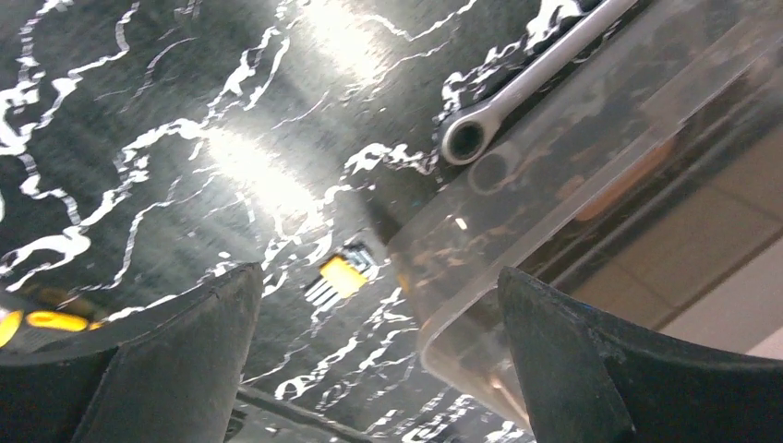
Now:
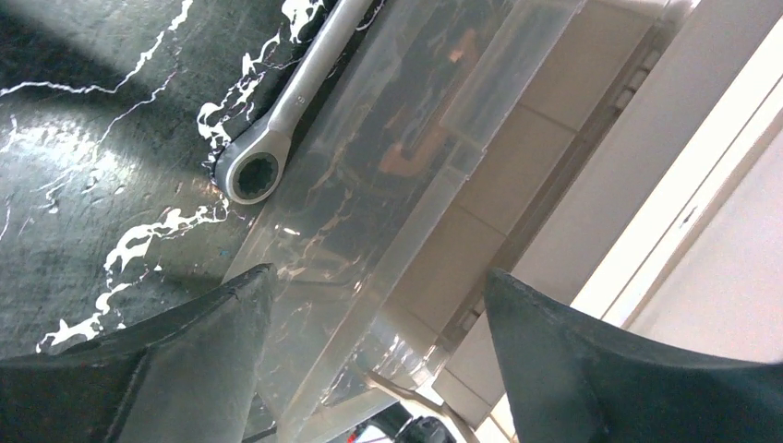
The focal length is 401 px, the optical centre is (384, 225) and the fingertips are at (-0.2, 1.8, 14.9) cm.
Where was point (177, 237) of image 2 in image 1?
[393, 169]
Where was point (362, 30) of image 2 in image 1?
[576, 63]
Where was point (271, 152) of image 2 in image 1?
[483, 126]
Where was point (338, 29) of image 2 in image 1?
[560, 54]
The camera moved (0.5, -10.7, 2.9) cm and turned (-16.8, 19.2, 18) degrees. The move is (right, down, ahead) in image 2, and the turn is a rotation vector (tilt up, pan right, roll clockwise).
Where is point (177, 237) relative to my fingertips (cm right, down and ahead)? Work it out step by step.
Same point in image 1: (393, 169)
Lens distortion: small
Without the rotation = (393, 169) rotated by (16.8, -19.2, -18) degrees = (208, 57)
Disparity in y = 57 - 237 = -180 px
Pixels from centre = 57 - 225 = -168 px
Depth = (focal length × move down - pixels from centre × move ahead) / disparity = (401 × (-10.7) - (-168) × 2.9) / (-180) = (-4290.7 - (-487.2)) / (-180) = -3803.5 / (-180) = 21.1 cm
Right of the camera = (x - centre x) × depth / focal length = (177 - 384) × 21.1 / 401 = -10.9 cm
Down from the camera = (y - centre y) × depth / focal length = (237 - 225) × 21.1 / 401 = 0.6 cm
From the fingertips = (right, down, depth) - fingertips = (-10.9, 0.6, 21.1) - (-0.2, 1.8, 14.9) = (-10.7, -1.2, 6.2) cm
Between the fingers? no
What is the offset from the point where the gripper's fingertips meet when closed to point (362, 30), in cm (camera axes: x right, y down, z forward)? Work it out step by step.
Same point in image 1: (576, 63)
Lens distortion: small
Without the rotation = (576, 63) rotated by (16.8, -19.2, -18) degrees = (368, -114)
Disparity in y = -114 - 30 = -144 px
Pixels from centre = -114 - 225 = -339 px
Depth = (focal length × move down - pixels from centre × move ahead) / disparity = (401 × (-10.7) - (-339) × 2.9) / (-144) = (-4290.7 - (-983.1)) / (-144) = -3307.6 / (-144) = 23.0 cm
Right of the camera = (x - centre x) × depth / focal length = (362 - 384) × 23.0 / 401 = -1.3 cm
Down from the camera = (y - centre y) × depth / focal length = (30 - 225) × 23.0 / 401 = -11.2 cm
From the fingertips = (right, down, depth) - fingertips = (-1.3, -11.2, 23.0) - (-0.2, 1.8, 14.9) = (-1.1, -13.0, 8.1) cm
Between the fingers? no
